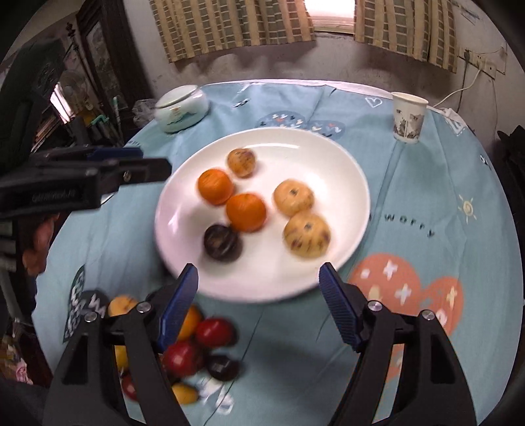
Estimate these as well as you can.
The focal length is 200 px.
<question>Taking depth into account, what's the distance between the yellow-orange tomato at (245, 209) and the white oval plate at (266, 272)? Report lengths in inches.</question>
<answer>In the real scene, the yellow-orange tomato at (245, 209) and the white oval plate at (266, 272) are separated by 3 inches, point to point.</answer>
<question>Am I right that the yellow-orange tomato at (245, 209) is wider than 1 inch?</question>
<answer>Yep.</answer>
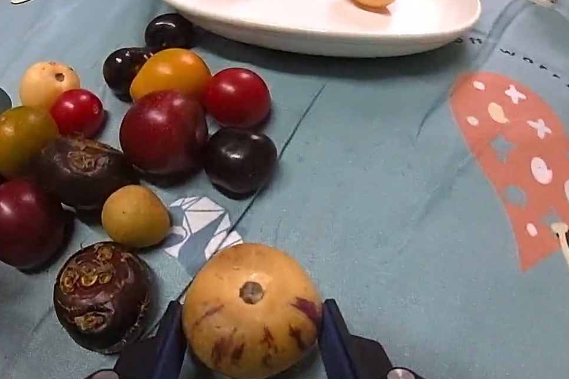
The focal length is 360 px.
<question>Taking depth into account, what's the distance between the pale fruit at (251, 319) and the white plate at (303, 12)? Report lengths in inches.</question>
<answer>In the real scene, the pale fruit at (251, 319) and the white plate at (303, 12) are separated by 9 inches, point to point.</answer>
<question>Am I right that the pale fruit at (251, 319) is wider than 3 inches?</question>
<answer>Nope.</answer>
